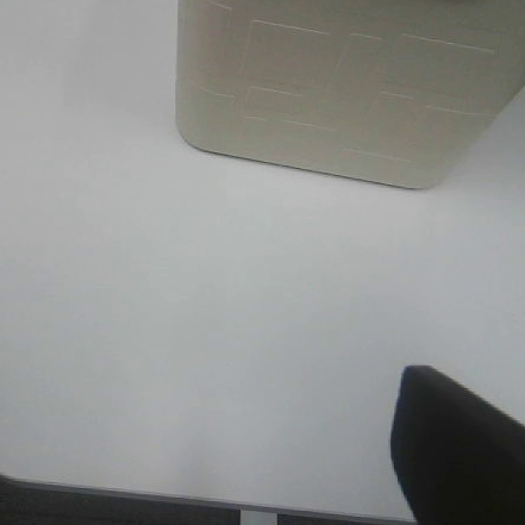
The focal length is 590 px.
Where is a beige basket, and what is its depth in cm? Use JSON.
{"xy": [369, 83], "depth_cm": 35.6}
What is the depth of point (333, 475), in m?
0.33
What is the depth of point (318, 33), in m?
0.33
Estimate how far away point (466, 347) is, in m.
0.38
